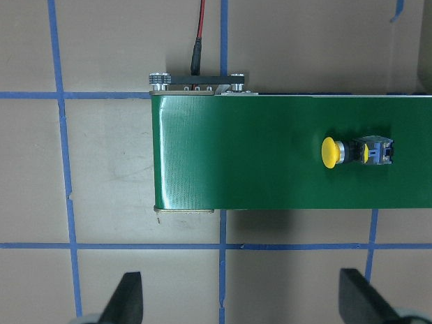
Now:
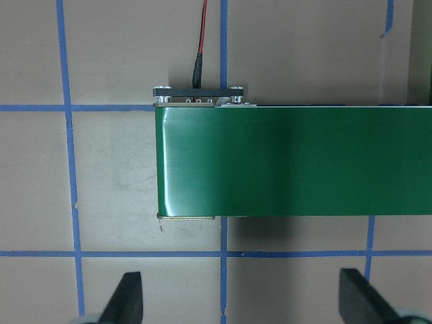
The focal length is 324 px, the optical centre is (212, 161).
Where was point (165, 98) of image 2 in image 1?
[161, 85]
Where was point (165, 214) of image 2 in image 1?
[162, 207]
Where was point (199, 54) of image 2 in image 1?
[199, 38]
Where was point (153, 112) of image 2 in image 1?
[149, 100]
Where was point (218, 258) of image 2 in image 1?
[217, 251]
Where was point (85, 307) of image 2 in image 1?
[81, 300]
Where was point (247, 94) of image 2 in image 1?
[248, 82]
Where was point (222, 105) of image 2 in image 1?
[222, 94]
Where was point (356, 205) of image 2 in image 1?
[361, 199]
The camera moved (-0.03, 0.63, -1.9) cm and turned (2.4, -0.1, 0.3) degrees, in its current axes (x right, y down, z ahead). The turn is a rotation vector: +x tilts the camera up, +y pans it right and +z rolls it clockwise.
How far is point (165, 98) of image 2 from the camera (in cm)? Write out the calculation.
In image 1: (161, 85)
Lens distortion: small
Corrected for the turn = (161, 85) rotated by (-2.4, 0.1, -0.3) degrees = (162, 99)
Disparity in x = 162 - 165 = -3 px, too small to triangulate
Estimated depth ≈ 42.8 cm
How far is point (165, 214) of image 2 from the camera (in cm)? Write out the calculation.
In image 1: (162, 207)
Lens distortion: small
Corrected for the turn = (162, 207) rotated by (-2.4, 0.1, -0.3) degrees = (163, 221)
Disparity in y = 221 - 214 = 7 px, too small to triangulate
Estimated depth ≈ 44.9 cm
